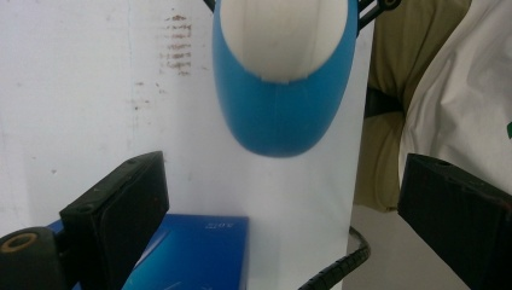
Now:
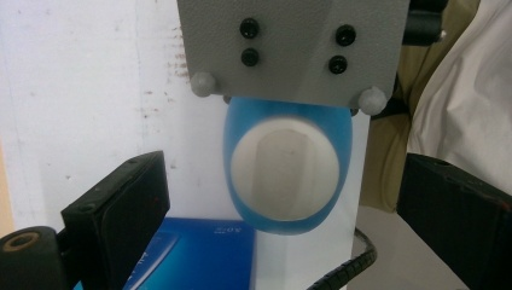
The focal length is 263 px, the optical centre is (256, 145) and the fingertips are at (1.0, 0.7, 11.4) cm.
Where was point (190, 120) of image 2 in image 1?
[182, 112]
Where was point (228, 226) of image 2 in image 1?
[220, 221]
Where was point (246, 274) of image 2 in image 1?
[238, 270]
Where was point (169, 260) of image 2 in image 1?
[156, 255]
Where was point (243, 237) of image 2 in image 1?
[235, 232]
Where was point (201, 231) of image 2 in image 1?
[191, 226]
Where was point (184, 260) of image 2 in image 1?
[172, 254]
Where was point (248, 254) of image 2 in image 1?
[240, 249]
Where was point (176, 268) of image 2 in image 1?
[164, 263]
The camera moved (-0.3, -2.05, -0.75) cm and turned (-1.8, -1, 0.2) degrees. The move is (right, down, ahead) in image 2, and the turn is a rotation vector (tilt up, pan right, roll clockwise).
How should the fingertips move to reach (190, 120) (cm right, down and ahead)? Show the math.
Match in image 1: (182, 112)
Lens distortion: small
With the camera's turn undone = (182, 112) rotated by (1.8, 1, -0.2) degrees = (186, 104)
Disparity in y = 104 - 120 = -16 px
Pixels from centre = 104 - 145 = -41 px
Depth = (focal length * move down - pixels from centre * move ahead) / disparity = (263 * (-2.05) - (-41) * (-0.75)) / (-16) = (-539.15 - 30.75) / (-16) = -569.9 / (-16) = 35.6 cm
Right of the camera = (x - centre x) * depth / focal length = (190 - 256) * 35.6 / 263 = -8.9 cm
Down from the camera = (y - centre y) * depth / focal length = (120 - 145) * 35.6 / 263 = -3.4 cm
From the fingertips = (right, down, depth) - fingertips = (-8.9, -3.4, 35.6) - (1.0, 0.7, 11.4) = (-9.9, -4.1, 24.2) cm
Is that point where the fingertips would close? no
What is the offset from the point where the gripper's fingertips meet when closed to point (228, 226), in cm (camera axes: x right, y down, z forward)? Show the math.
Match in image 1: (220, 221)
Lens distortion: small
With the camera's turn undone = (220, 221) rotated by (1.8, 1, -0.2) degrees = (225, 212)
Disparity in y = 212 - 226 = -14 px
Pixels from centre = 212 - 145 = 67 px
Depth = (focal length * move down - pixels from centre * move ahead) / disparity = (263 * (-2.05) - 67 * (-0.75)) / (-14) = (-539.15 - (-50.25)) / (-14) = -488.9 / (-14) = 34.9 cm
Right of the camera = (x - centre x) * depth / focal length = (228 - 256) * 34.9 / 263 = -3.7 cm
Down from the camera = (y - centre y) * depth / focal length = (226 - 145) * 34.9 / 263 = 10.7 cm
From the fingertips = (right, down, depth) - fingertips = (-3.7, 10.7, 34.9) - (1.0, 0.7, 11.4) = (-4.7, 10.0, 23.5) cm
Is that point where the fingertips would close? no
